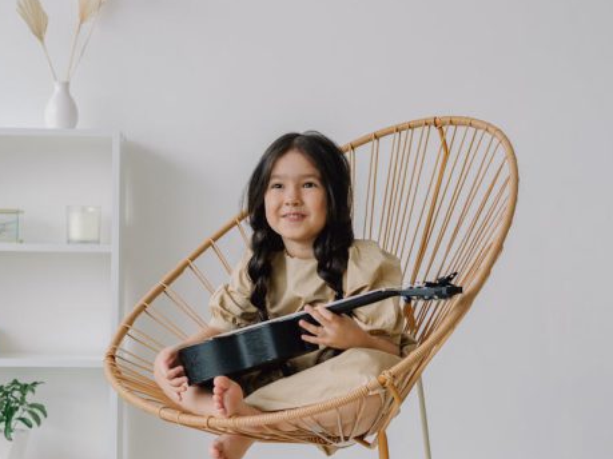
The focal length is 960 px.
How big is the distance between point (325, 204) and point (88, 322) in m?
0.97

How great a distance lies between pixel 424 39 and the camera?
259cm

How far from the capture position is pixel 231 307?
6.07 feet

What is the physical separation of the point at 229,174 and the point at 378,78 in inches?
18.7

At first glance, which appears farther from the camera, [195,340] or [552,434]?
[552,434]

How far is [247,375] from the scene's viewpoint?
169cm

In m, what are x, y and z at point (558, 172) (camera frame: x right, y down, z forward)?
(0.68, -0.15, 2.61)

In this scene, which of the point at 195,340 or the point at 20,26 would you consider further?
the point at 20,26

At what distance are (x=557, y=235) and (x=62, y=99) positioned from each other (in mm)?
1349

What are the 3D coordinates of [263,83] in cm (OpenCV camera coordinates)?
(-11, -39, 256)

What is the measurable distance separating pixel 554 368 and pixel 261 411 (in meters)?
1.28

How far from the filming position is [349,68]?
2.57m

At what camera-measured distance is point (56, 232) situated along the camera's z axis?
2506 mm

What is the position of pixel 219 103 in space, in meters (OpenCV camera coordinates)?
(-0.23, -0.34, 2.55)

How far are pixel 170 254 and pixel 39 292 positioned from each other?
358 millimetres

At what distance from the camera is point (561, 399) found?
2.59 meters

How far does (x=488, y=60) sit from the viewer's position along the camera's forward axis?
8.54ft

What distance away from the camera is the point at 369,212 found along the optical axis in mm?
2499

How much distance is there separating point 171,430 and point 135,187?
645 millimetres

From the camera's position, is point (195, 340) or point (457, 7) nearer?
point (195, 340)

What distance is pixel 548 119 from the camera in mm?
2613
